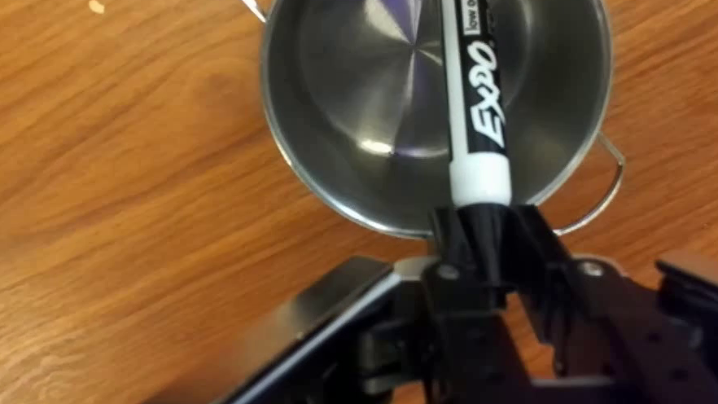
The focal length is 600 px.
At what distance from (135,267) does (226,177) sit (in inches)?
2.27

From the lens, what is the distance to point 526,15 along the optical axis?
7.66 inches

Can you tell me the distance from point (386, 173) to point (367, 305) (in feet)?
0.368

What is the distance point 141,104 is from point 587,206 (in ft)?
0.611

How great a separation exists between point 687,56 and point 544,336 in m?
0.181

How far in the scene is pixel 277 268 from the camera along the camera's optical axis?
0.260 metres

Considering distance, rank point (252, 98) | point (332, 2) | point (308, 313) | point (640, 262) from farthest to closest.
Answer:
point (640, 262) > point (252, 98) > point (332, 2) > point (308, 313)

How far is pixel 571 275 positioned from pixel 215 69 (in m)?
0.159

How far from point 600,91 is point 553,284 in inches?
2.79

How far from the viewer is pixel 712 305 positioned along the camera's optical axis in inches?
4.37

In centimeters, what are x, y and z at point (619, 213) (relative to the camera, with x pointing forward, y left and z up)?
(25.1, -11.2, -0.5)

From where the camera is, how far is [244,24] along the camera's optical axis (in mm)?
222

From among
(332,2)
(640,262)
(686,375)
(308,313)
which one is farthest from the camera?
(640,262)

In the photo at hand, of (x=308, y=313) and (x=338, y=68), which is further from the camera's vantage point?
(x=338, y=68)

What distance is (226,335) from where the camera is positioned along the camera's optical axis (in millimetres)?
273

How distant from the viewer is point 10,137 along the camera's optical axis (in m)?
0.239

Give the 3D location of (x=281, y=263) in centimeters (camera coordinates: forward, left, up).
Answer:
(26.0, 3.3, -2.6)

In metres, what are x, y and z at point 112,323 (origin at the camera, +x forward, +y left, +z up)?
(0.271, 0.108, -0.053)

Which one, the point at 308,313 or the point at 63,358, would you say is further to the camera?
the point at 63,358

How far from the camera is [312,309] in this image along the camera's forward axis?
0.114 m

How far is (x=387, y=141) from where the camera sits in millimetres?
231

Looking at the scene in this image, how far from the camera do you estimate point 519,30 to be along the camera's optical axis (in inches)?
7.79
